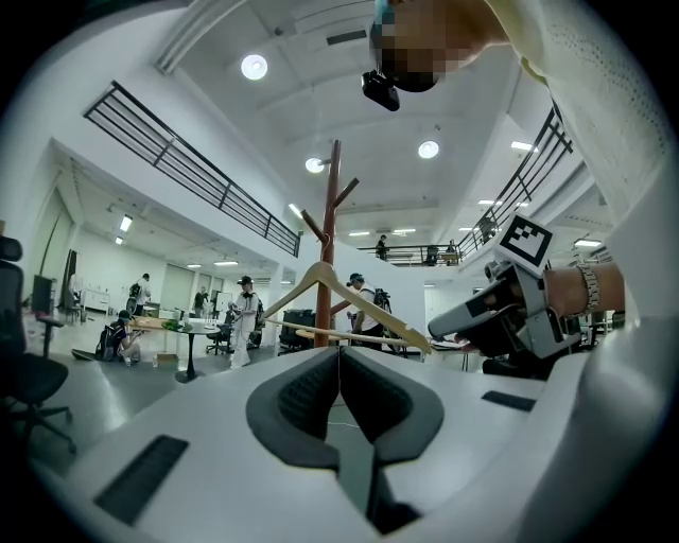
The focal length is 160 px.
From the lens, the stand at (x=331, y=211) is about 16.2 inches away.
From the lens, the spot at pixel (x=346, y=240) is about 375.3 inches away.
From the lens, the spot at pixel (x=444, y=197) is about 237.5 inches away.
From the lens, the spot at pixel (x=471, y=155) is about 148.3 inches away.
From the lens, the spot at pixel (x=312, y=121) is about 139.7 inches away.
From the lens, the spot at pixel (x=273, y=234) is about 192.2 inches away.
